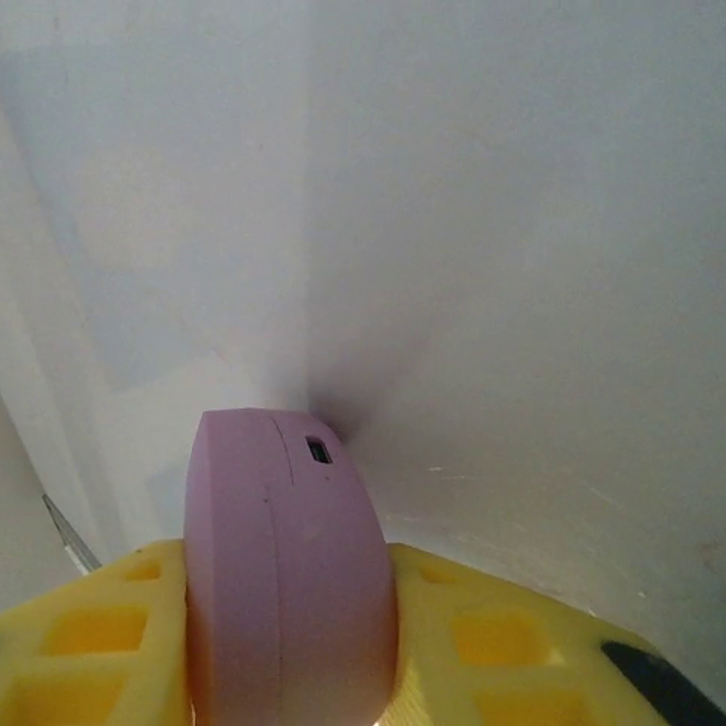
- tool tip to the pink case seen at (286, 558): 0.02 m
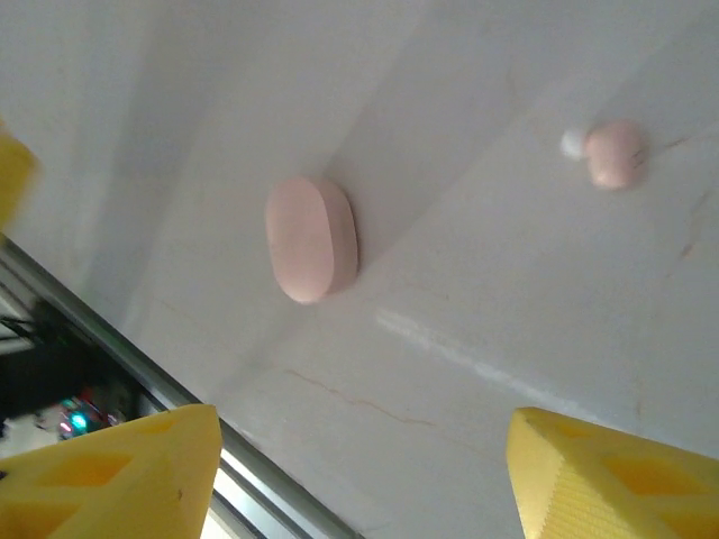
- tool tip to the pale pink pebble-shaped charging case seen at (310, 221): 0.13 m
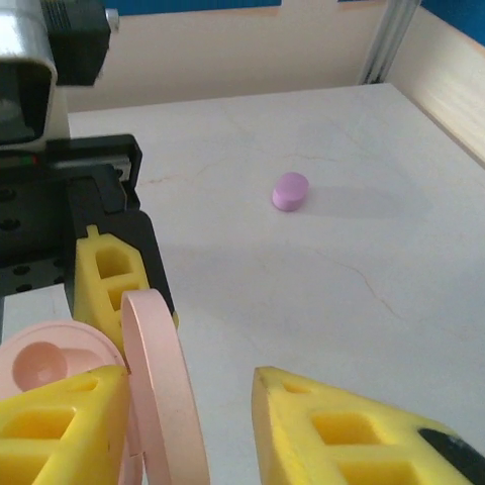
- tool tip to the pink charging case seen at (49, 353): 0.04 m
